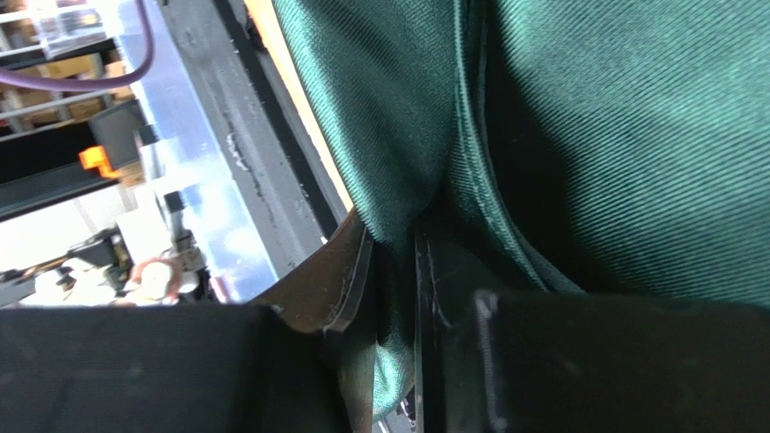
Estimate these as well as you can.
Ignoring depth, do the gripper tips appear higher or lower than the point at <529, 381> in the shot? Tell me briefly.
The gripper tips are higher in the shot.
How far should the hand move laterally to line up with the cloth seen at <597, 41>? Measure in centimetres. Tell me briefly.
Roughly 3.5 cm right.
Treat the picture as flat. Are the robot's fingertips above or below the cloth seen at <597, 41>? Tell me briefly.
In the picture, the robot's fingertips are below the cloth seen at <597, 41>.
